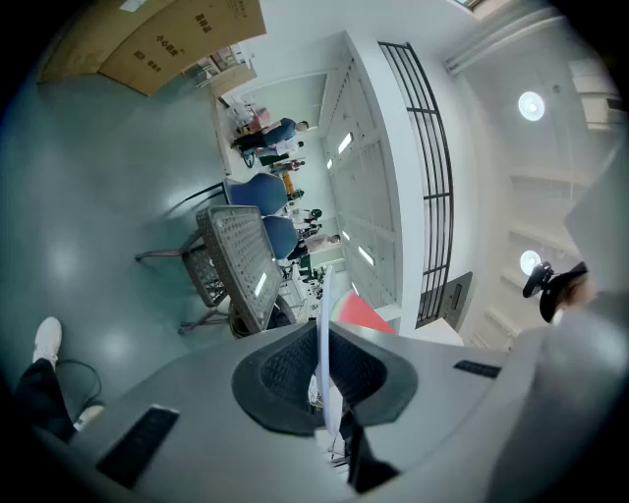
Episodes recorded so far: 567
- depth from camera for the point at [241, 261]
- Somewhere near 2.2 feet.
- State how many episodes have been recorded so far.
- 567 episodes
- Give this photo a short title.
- Sideways fisheye view of a busy room
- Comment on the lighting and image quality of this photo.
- The scene is brightly lit by ceiling lights, with strong fisheye distortion and dark corners.
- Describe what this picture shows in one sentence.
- A sideways fisheye view of a bright indoor space shows a grey table, blue chairs, cardboard and several people in the background, with part of a gripper in the foreground.
